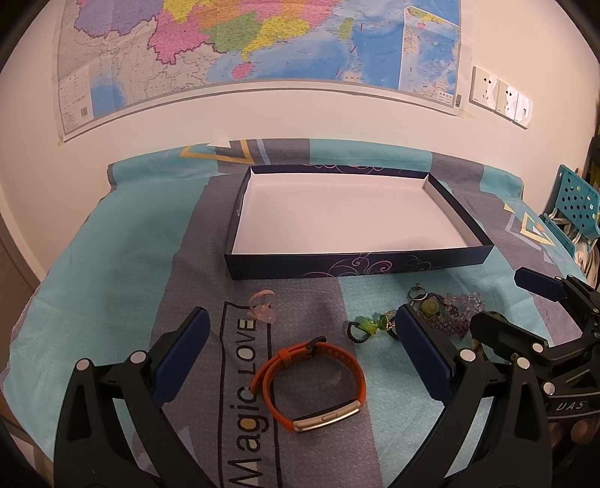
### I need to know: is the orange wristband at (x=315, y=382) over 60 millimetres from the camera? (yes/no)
Yes

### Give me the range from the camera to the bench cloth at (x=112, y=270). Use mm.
~196 millimetres

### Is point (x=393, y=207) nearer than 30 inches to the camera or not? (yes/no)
Yes

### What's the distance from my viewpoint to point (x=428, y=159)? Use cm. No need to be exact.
~40 centimetres

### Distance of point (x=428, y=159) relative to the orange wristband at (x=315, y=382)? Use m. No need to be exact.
~0.44 metres

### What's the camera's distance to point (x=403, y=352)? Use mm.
~153 millimetres

